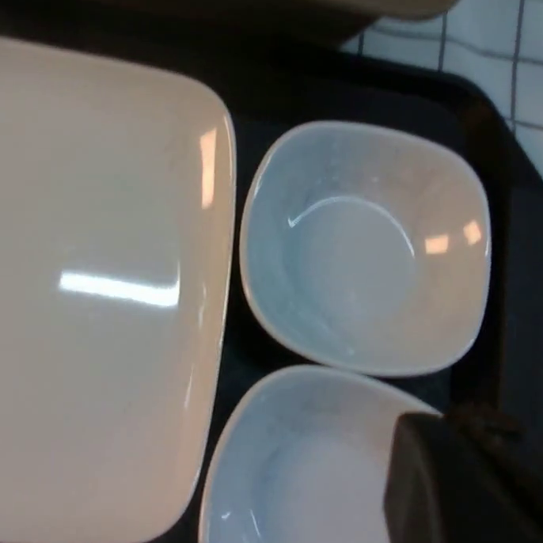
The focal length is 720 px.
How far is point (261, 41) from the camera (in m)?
0.41
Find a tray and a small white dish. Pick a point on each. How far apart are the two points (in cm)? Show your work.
Tray: at (286, 83), depth ≈ 41.0 cm
Small white dish: at (366, 241), depth ≈ 39.2 cm
Difference in the image plane ≈ 10.0 cm
Depth difference = 41.0 - 39.2 = 1.8 cm
Distance = √(difference in the image plane² + depth difference²) = √(10.0² + 1.8²) = 10.2 cm
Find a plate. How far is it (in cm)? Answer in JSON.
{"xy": [32, 158], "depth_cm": 37.9}
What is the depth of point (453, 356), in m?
0.36
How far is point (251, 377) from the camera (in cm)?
37.1
